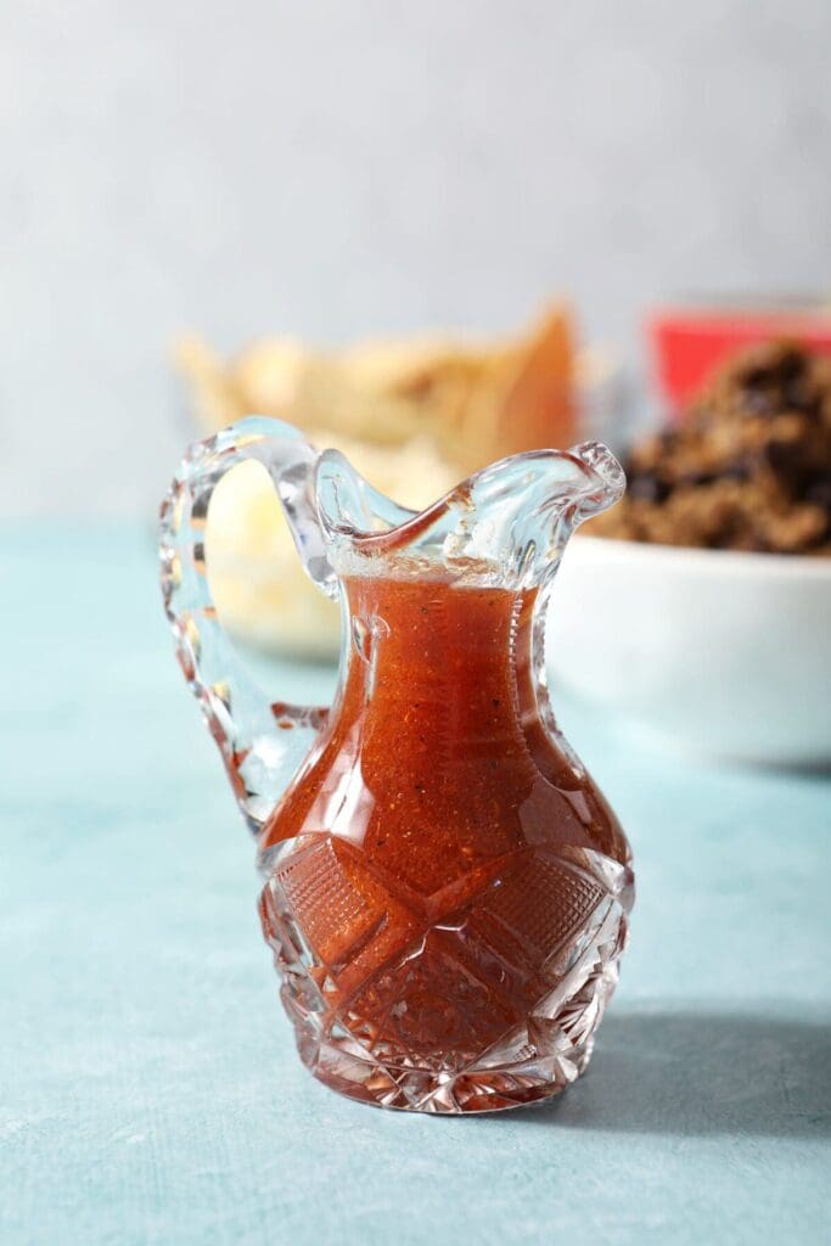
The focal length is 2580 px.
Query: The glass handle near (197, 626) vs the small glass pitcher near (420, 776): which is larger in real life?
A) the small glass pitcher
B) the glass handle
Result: A
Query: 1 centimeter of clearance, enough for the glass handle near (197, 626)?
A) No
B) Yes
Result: A
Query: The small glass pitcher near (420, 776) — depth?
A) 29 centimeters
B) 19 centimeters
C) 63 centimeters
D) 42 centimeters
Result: D
